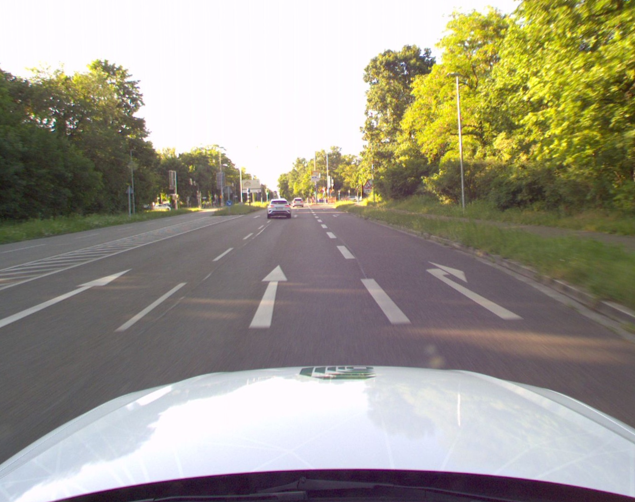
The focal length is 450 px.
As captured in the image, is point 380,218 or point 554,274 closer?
point 554,274

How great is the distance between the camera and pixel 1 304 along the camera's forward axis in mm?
7308

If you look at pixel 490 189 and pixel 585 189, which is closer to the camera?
pixel 585 189

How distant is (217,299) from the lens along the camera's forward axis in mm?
7164

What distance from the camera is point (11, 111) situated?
37245mm

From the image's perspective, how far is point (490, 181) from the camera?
2600 centimetres

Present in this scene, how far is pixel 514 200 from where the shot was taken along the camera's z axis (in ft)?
70.0

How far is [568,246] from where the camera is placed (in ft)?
28.7

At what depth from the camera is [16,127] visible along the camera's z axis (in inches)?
1499

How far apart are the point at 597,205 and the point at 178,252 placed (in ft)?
48.1

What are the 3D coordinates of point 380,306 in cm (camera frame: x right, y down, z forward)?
(90, 74, 645)

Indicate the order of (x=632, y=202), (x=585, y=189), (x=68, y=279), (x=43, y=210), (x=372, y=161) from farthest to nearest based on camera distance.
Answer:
(x=372, y=161) > (x=43, y=210) > (x=585, y=189) > (x=632, y=202) > (x=68, y=279)

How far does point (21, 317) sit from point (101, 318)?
1.15 metres

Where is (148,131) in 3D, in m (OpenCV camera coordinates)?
(-26.52, -18.66, 70.10)

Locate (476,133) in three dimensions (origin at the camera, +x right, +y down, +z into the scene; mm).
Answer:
(11733, -8524, 31863)

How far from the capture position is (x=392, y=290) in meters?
7.51

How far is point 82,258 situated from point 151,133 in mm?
61882

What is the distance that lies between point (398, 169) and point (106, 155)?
108ft

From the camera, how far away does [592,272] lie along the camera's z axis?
22.2 feet

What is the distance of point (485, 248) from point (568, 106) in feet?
20.6

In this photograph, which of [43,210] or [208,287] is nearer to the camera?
[208,287]

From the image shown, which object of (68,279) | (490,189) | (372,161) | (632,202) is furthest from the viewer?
(372,161)

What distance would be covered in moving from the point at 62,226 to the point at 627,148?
3082 centimetres
